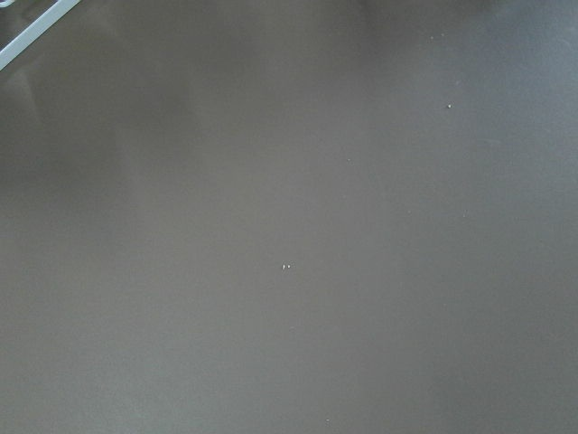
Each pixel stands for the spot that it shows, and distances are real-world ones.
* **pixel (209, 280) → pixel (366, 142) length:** 160 mm
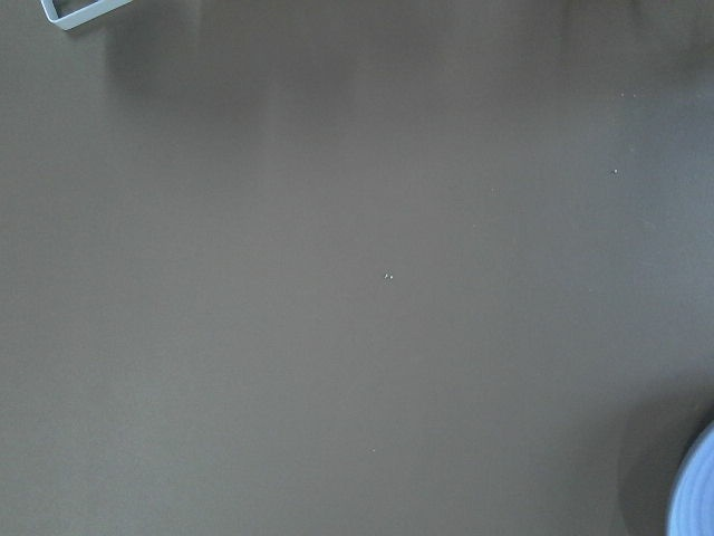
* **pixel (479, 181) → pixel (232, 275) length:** 189 mm
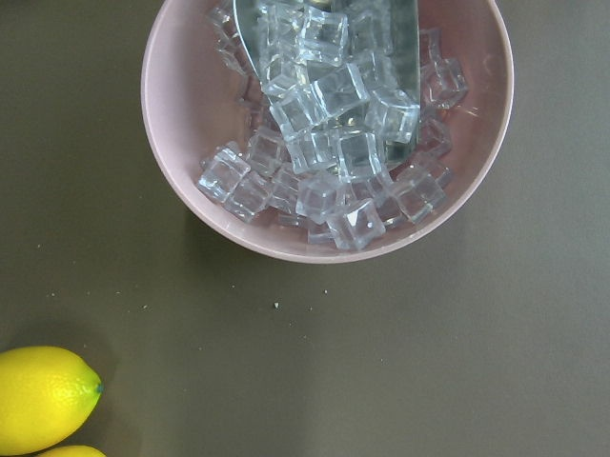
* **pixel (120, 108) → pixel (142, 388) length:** 217 mm
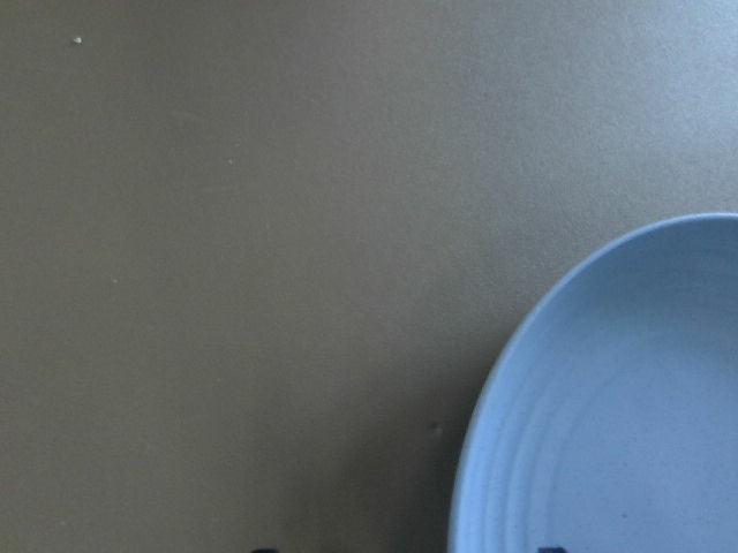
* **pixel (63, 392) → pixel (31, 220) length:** 53 mm
